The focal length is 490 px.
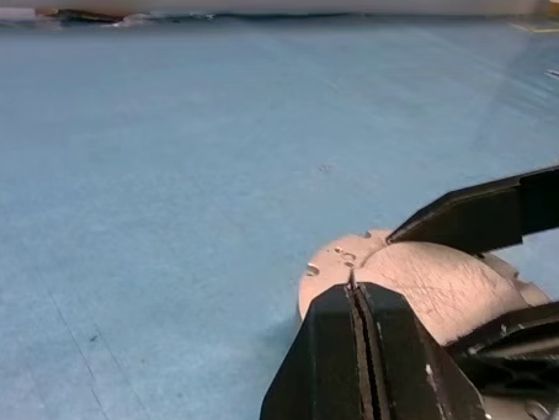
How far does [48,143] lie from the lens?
299 mm

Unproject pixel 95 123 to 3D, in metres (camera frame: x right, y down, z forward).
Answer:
(-0.120, -0.056, 0.327)

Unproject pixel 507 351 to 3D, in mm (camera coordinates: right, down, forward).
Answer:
(56, 35, 113)

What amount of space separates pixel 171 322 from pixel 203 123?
0.18 m

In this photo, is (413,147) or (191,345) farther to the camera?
(413,147)

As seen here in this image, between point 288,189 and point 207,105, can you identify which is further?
point 207,105

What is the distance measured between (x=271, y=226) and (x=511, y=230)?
123 millimetres

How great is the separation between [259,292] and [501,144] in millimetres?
277

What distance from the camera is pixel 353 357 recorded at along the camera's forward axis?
0.230ft

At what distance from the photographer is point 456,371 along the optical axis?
0.07 metres

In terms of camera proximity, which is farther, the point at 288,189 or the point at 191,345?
the point at 288,189

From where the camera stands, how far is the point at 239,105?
0.38 metres

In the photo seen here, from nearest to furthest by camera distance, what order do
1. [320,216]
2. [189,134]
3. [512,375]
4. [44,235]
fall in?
[512,375] < [44,235] < [320,216] < [189,134]

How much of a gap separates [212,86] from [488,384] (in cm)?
33.7

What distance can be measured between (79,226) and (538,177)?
0.20 m

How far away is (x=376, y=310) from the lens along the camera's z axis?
80 millimetres

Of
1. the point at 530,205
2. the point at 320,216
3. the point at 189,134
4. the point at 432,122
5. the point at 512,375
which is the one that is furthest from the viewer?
the point at 432,122

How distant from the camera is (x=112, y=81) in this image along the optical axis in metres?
0.39

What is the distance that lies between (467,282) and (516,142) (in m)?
0.29

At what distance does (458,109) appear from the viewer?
447 mm

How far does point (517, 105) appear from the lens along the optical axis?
19.03 inches

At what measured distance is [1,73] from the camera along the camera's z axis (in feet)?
1.22

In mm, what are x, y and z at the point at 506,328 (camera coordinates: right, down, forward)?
(57, 30, 116)
